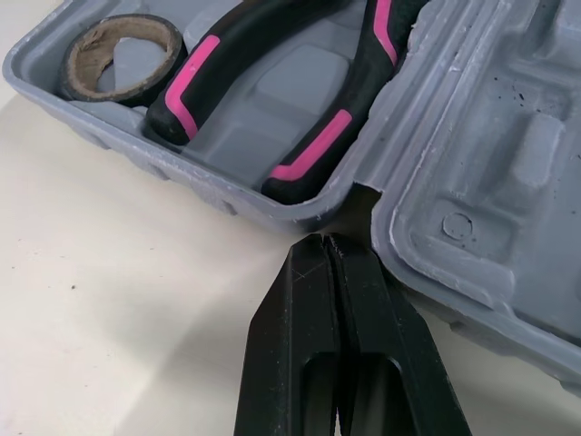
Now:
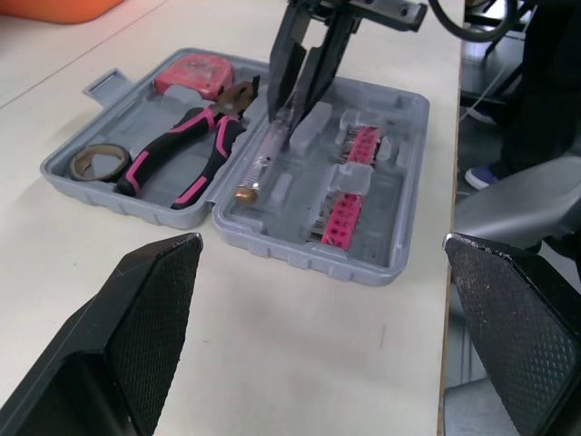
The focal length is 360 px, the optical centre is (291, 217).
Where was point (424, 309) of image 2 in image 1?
out of view
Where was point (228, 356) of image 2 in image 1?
out of view
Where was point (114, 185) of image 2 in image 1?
[144, 117]
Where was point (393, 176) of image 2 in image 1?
out of view
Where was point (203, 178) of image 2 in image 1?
[343, 115]
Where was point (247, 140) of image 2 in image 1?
[452, 16]
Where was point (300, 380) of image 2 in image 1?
out of view
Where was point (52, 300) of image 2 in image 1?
[1, 392]
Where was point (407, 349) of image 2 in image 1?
out of view
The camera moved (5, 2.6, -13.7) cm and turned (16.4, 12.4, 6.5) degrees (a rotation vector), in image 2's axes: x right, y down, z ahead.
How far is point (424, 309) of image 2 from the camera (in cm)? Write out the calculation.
Match in image 1: out of view, so can't triangulate
Estimated depth ≈ 20.0 cm
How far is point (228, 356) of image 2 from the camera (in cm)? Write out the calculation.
Match in image 1: out of view, so can't triangulate
Estimated depth ≈ 17.7 cm
